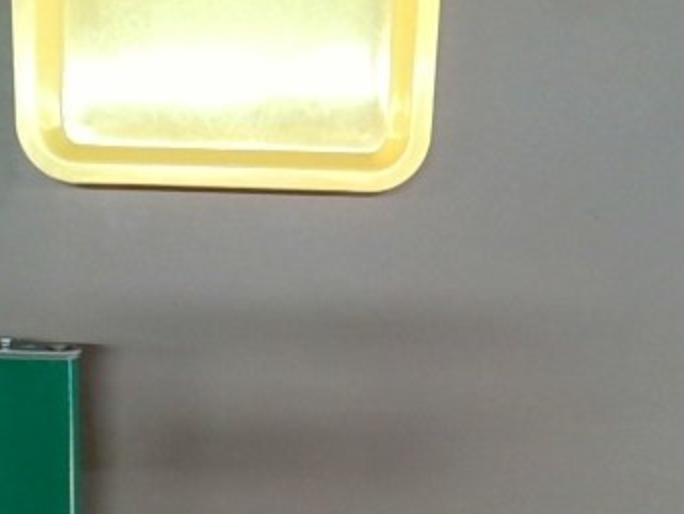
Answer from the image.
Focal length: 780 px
From the look of it, point <473, 155> is 0.547 m from the camera.
Seen from the camera, point <59, 81> lies at a depth of 0.509 m.
The estimated depth of point <529, 147> from the camera is 0.551 m.
Point <77, 109> sits 0.515 m from the camera.
Between point <91, 257> and point <529, 147>, the distance is 0.308 m.
Point <381, 369> has a depth from the camera of 0.554 m.
